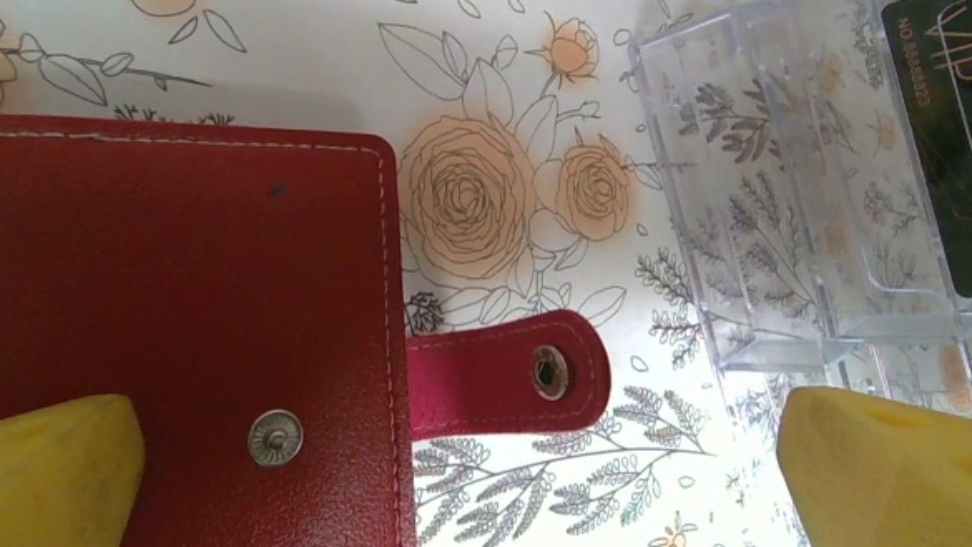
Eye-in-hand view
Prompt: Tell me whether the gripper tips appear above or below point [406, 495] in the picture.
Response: above

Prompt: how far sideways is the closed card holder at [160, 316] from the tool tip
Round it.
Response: left by 5 centimetres

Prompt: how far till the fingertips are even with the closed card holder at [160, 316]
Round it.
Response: approximately 1 centimetre

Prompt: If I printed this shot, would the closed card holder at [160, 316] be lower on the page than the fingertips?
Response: no

